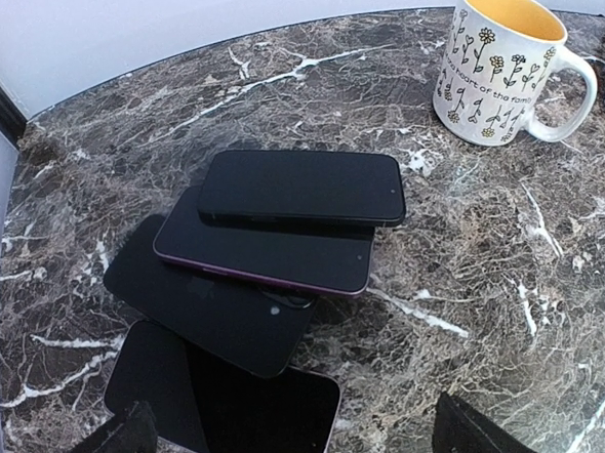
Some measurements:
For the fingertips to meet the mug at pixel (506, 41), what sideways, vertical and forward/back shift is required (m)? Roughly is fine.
0.14 to the right / 0.13 up / 0.15 forward
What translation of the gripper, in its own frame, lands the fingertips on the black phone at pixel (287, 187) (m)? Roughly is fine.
0.00 to the left / 0.02 up / 0.18 forward
